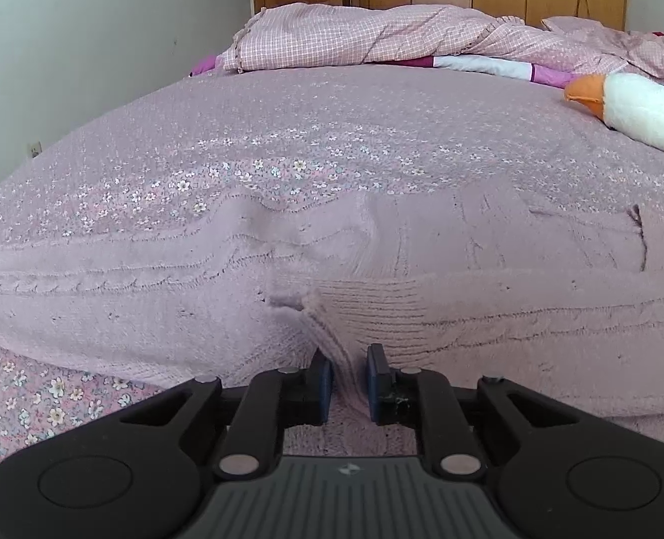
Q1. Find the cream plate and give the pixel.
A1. not in the image

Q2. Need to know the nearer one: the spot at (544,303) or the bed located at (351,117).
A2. spot at (544,303)

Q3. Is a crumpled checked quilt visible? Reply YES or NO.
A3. YES

